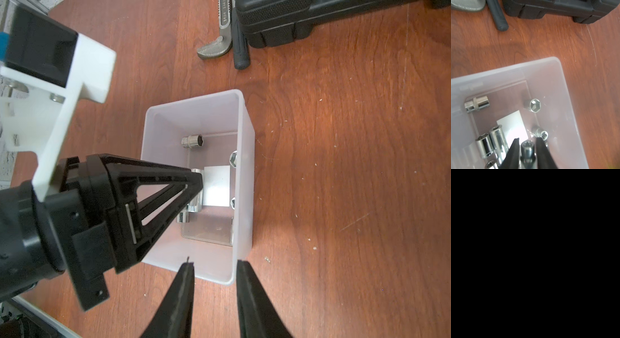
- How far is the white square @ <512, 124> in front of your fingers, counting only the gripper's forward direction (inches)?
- About 1.6 inches
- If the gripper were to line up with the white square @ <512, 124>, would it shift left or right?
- Left
